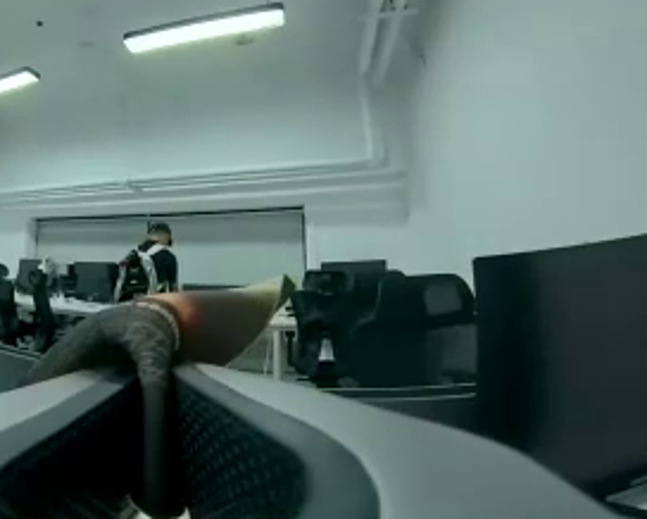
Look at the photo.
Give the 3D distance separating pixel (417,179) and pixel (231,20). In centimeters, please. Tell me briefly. Between pixel (417,179) and pixel (231,20), the distance is 212.3 cm.
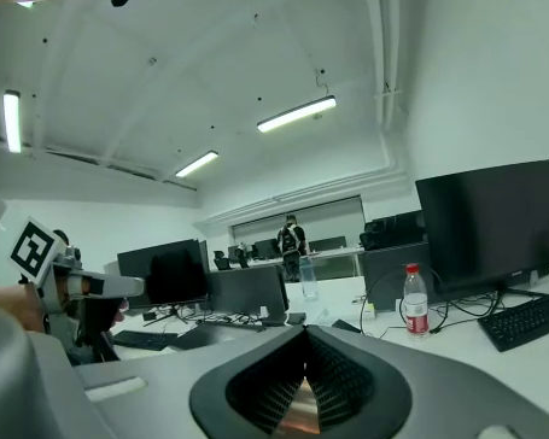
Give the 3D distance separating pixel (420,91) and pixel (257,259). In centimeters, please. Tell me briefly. Between pixel (420,91) and pixel (257,259), the distance is 449.4 cm.
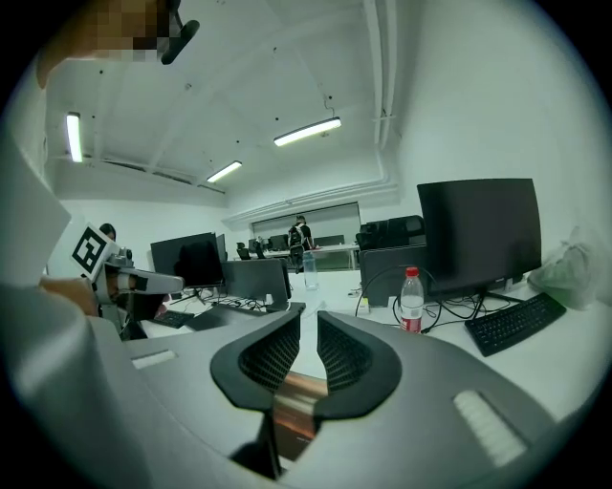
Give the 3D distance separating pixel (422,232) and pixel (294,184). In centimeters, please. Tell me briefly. Between pixel (422,232) and pixel (294,184), the distance is 330.7 cm.
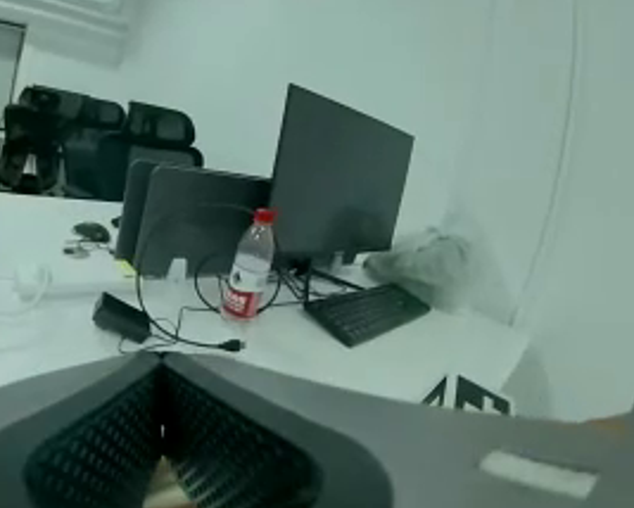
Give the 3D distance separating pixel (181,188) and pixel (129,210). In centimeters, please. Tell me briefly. Between pixel (181,188) and pixel (129,210), the distance is 11.5 cm.
